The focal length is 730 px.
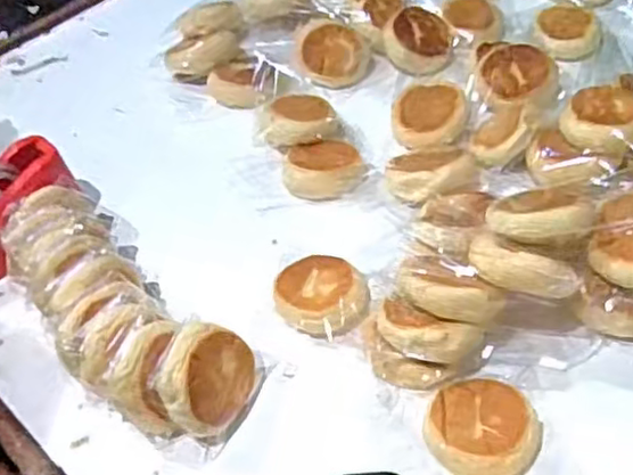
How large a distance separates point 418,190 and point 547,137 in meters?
0.166

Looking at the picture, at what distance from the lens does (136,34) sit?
1109 millimetres

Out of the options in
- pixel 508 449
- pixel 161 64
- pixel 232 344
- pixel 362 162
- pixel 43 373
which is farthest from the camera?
pixel 161 64

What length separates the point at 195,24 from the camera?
105.1 cm

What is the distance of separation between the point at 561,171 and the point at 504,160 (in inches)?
2.69

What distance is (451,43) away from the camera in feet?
3.341

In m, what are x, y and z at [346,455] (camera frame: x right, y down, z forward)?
(0.028, 0.200, 0.679)

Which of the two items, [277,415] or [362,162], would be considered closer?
[277,415]

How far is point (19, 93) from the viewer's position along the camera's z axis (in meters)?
1.058

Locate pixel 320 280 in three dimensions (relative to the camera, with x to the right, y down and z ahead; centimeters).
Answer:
(0.5, 4.5, 76.4)

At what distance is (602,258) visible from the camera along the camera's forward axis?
0.705 m

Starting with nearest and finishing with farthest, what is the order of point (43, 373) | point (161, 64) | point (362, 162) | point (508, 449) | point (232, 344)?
point (508, 449)
point (232, 344)
point (43, 373)
point (362, 162)
point (161, 64)

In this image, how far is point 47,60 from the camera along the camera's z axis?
1098 millimetres

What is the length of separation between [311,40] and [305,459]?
587 mm

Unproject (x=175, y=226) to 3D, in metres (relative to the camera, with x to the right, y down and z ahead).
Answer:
(-0.168, -0.014, 0.880)

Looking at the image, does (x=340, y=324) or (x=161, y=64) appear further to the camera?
(x=161, y=64)

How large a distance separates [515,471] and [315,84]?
0.581 m

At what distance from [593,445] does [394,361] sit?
193 millimetres

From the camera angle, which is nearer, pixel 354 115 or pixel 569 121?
pixel 569 121

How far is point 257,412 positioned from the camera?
0.710 metres

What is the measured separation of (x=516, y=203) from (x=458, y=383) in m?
0.225

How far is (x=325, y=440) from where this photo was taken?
68.9 centimetres

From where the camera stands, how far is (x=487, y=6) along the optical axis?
1.046m
